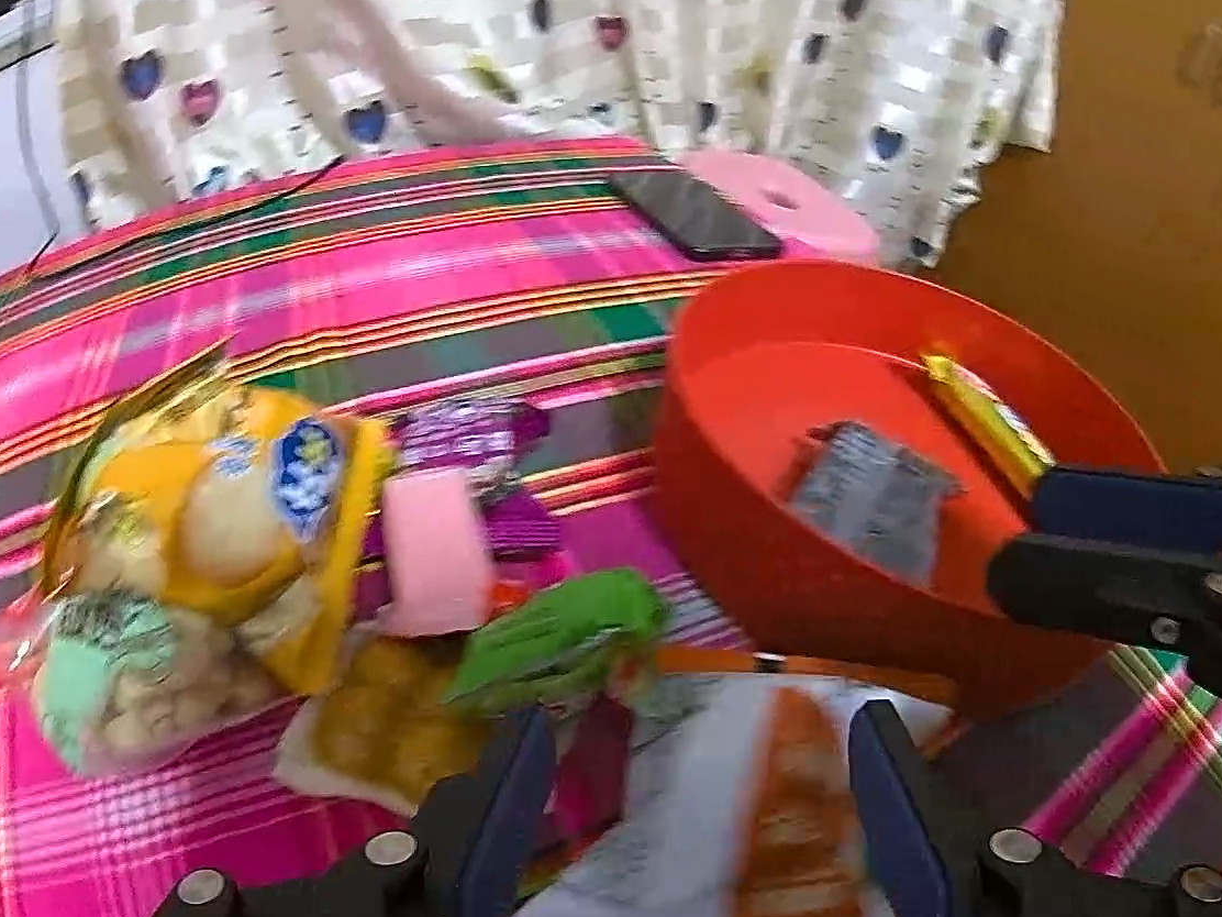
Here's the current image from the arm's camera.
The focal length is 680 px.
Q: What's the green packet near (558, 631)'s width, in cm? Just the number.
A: 2.9
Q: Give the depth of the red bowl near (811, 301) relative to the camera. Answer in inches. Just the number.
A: 12.4
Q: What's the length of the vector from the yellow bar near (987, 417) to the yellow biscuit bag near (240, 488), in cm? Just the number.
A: 28.9
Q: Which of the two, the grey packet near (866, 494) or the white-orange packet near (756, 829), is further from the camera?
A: grey packet
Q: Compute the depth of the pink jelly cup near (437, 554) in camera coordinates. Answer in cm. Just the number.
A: 17.2
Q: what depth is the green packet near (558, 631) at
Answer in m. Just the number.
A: 0.147
